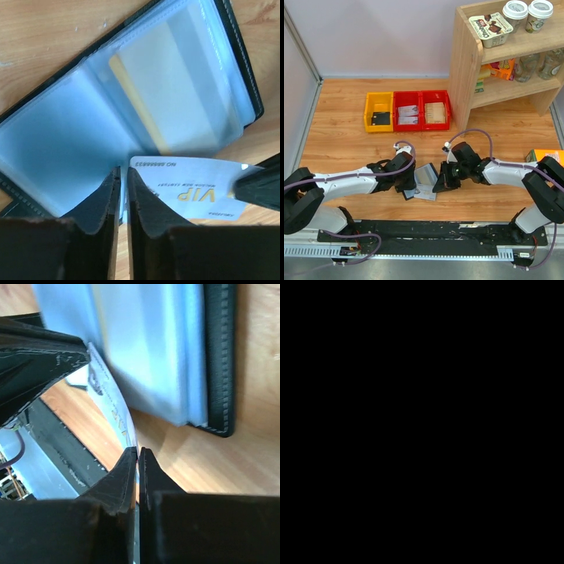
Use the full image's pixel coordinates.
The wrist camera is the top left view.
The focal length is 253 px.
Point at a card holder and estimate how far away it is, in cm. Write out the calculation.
Position in the image: (66, 134)
Opposite edges: (16, 201), (241, 35)
Apparent size = √((241 − 16)² + (201 − 35)²) = 280 px
Real size ≈ 15.8 cm
Distance from the camera = focal length × real size / apparent size = 253 × 15.8 / 280 = 14.3 cm
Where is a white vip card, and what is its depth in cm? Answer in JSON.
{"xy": [188, 187], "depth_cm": 16.4}
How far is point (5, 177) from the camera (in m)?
0.130
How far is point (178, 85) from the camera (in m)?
0.138
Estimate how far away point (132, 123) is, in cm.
14.0
